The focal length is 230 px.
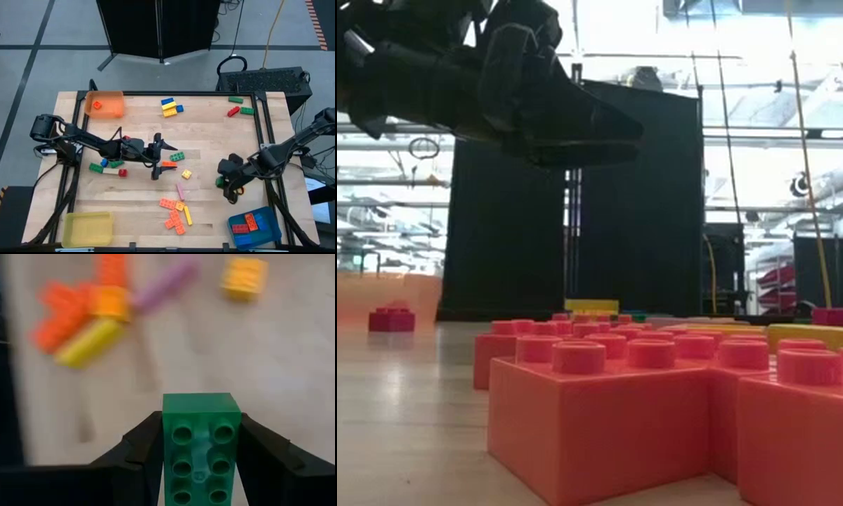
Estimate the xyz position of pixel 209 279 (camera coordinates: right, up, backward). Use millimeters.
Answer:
(45, 106, -236)

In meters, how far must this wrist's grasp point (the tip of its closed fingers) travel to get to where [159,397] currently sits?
0.132

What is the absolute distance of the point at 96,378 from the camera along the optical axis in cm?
26.7

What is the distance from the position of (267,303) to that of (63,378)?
0.808 feet

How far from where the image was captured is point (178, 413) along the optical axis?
8.6 cm

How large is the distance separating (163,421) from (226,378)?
0.142 metres

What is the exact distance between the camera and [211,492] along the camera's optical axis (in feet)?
0.306

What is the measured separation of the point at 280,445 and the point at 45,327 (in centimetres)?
28.7

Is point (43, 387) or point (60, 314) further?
point (43, 387)

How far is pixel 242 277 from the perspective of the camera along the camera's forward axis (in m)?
0.204

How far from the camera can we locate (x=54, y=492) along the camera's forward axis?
0.036 metres

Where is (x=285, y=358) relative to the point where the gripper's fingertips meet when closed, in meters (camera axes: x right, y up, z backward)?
(0.092, 0.039, -0.093)

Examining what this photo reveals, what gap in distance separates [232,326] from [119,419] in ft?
0.507

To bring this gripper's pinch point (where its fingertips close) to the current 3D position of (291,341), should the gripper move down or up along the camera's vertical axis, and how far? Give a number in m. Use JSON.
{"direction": "up", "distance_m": 0.055}

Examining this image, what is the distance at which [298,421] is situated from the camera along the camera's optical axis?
0.625ft

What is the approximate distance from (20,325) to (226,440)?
13.33 inches

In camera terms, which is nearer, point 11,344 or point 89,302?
point 89,302

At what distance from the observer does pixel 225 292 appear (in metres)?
0.223

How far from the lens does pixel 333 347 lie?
0.189 meters

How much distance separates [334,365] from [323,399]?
3.1 centimetres

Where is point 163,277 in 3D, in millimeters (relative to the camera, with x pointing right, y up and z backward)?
(-4, 103, -227)

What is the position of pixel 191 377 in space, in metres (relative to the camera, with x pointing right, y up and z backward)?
(0.025, 0.002, -0.229)

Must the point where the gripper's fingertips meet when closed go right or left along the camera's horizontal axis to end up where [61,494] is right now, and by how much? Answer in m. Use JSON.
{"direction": "left", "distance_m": 0.033}

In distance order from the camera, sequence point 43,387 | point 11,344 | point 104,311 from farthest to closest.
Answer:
point 11,344 → point 43,387 → point 104,311

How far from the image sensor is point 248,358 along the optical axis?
21.2 cm

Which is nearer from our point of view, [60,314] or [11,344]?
[60,314]

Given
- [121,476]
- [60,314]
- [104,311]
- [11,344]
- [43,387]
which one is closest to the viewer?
[121,476]
